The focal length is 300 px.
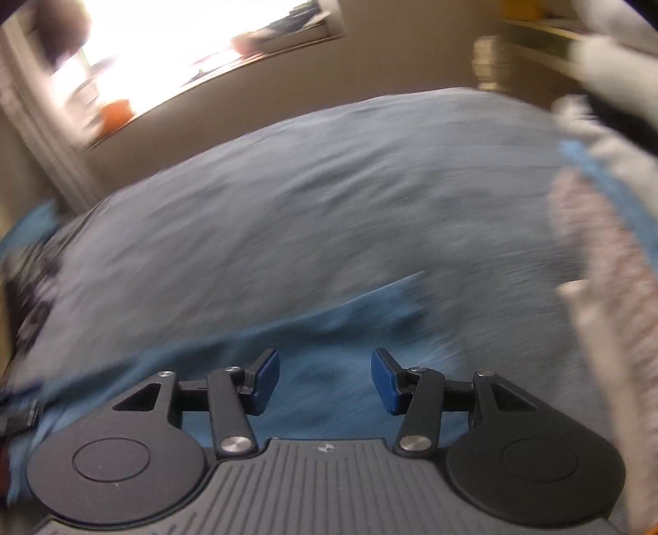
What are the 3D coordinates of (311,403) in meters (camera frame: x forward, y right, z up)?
(0.199, -0.010, -0.085)

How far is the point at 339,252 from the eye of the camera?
0.293 metres

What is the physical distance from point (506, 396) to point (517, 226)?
24.1 centimetres

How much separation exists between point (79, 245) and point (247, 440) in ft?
2.584

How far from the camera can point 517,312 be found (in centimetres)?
20.0

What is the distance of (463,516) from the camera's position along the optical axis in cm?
3.4

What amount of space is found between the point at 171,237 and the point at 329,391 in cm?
34.4

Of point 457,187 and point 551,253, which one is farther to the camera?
point 457,187

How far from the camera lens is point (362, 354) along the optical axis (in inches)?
8.37

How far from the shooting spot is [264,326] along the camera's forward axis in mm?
251

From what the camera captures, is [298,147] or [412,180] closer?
[412,180]

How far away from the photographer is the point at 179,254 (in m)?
0.376

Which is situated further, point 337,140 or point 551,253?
point 337,140

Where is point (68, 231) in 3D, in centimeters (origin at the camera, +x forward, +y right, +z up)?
(68.2, -78.9, 14.9)

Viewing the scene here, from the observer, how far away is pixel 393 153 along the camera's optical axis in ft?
1.275

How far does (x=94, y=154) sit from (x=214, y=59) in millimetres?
947

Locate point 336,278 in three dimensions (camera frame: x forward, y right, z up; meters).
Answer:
(0.271, 0.009, 0.002)

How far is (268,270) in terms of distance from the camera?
30.2 centimetres

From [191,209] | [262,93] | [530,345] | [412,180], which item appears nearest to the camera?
[530,345]

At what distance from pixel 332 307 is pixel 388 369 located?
0.463 ft

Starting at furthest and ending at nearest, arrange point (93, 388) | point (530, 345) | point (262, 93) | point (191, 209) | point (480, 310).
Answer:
point (262, 93) → point (191, 209) → point (93, 388) → point (480, 310) → point (530, 345)

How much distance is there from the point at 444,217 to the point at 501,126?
26.7cm

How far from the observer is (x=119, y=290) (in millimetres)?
369
